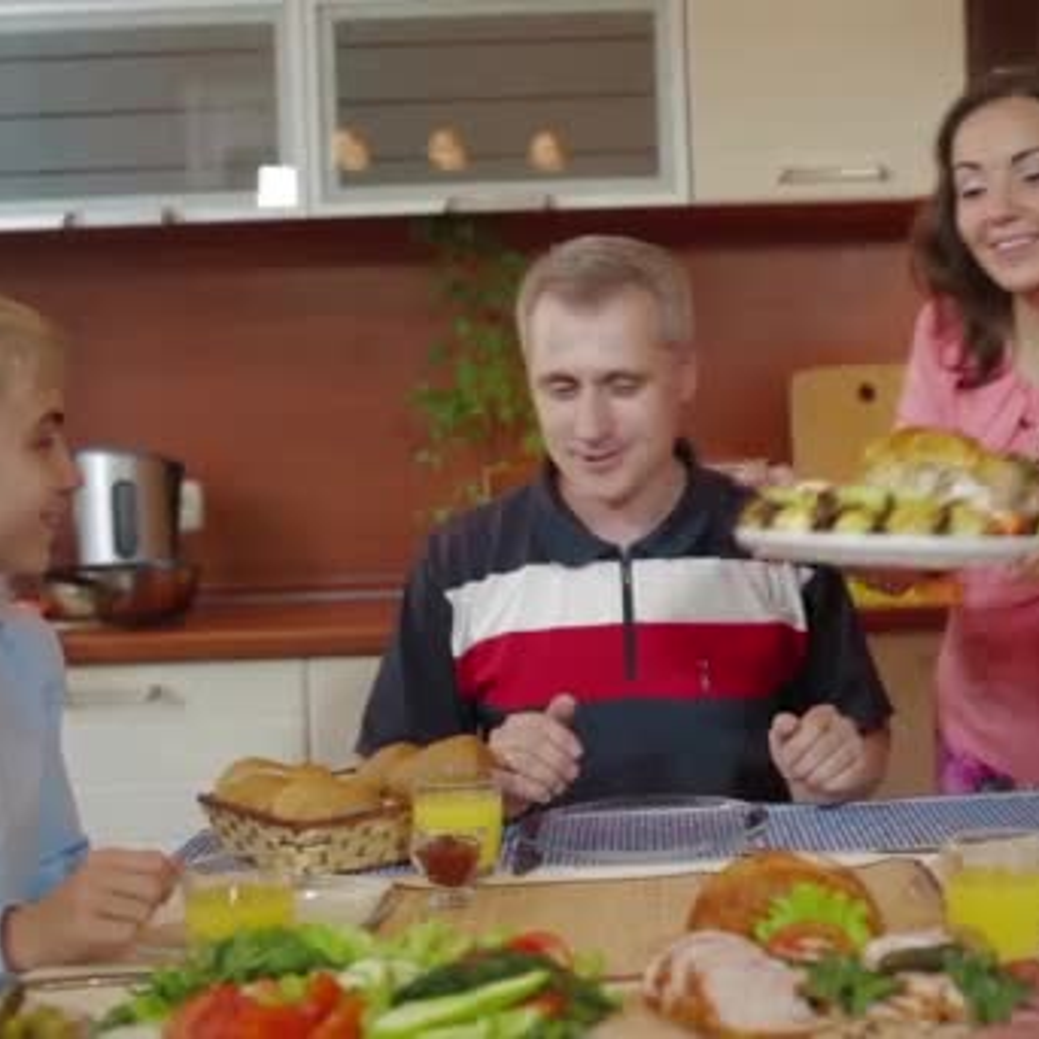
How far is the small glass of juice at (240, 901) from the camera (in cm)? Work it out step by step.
Opposite edges: (182, 910), (297, 897)
Physical span ≈ 7.1 cm
Apparent span = √((297 - 182)² + (910 - 897)²) = 116 px
Focal length ≈ 2050 px
Distance from the camera = focal length × physical span / apparent span = 2050 × 7.1 / 116 = 125.5 cm
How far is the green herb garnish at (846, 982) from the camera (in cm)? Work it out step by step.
Opposite edges: (803, 985), (901, 985)
Physical span ≈ 4.7 cm
Apparent span = 901 - 803 = 98 px
Distance from the camera = focal length × physical span / apparent span = 2050 × 4.7 / 98 = 98.3 cm
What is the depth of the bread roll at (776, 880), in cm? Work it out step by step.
Opposite edges: (688, 916), (880, 912)
Physical span ≈ 11.0 cm
Apparent span = √((880 - 688)² + (916 - 912)²) = 192 px
Distance from the camera = focal length × physical span / apparent span = 2050 × 11.0 / 192 = 117.4 cm
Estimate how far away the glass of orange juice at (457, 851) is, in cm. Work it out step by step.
Opposite edges: (457, 783), (457, 907)
Physical span ≈ 8.8 cm
Apparent span = 907 - 783 = 124 px
Distance from the camera = focal length × physical span / apparent span = 2050 × 8.8 / 124 = 145.5 cm
